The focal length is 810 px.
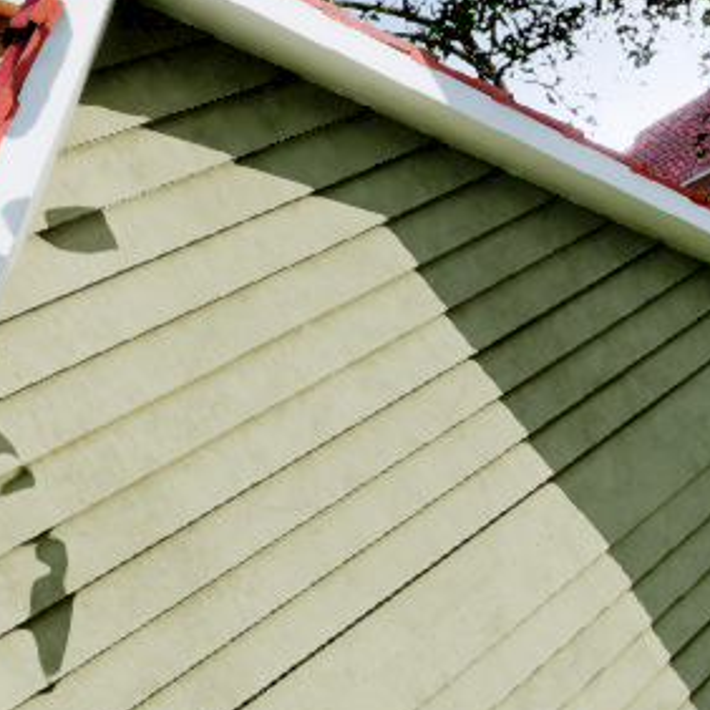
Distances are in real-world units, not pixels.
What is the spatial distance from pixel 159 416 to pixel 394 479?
1046 millimetres

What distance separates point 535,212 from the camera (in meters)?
4.23

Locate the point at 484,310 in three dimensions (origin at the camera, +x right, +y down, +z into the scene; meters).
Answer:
(0.67, -0.21, 4.02)

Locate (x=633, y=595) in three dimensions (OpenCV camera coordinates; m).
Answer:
(1.49, 1.29, 4.05)

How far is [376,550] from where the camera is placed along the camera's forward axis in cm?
363

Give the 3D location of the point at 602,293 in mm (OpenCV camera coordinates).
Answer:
(1374, -335, 4305)

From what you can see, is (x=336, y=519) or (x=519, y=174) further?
(x=519, y=174)

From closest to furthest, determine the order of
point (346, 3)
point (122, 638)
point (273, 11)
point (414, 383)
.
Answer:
point (122, 638)
point (273, 11)
point (414, 383)
point (346, 3)

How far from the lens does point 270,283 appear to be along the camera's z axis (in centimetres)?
368

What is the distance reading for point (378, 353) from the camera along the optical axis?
12.5 ft

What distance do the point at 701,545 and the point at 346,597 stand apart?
6.95 ft

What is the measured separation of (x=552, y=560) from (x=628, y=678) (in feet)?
2.61

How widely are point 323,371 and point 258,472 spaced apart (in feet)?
1.74

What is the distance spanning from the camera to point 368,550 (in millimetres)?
3624

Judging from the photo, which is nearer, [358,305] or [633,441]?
[358,305]

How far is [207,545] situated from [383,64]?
7.21 feet

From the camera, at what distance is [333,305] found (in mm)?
3742

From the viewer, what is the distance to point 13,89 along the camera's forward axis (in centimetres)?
315

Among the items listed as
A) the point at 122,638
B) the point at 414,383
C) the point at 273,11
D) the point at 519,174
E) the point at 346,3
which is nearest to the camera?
the point at 122,638

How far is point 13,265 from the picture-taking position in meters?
3.33

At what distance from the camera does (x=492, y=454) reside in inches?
154

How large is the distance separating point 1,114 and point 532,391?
2.50m
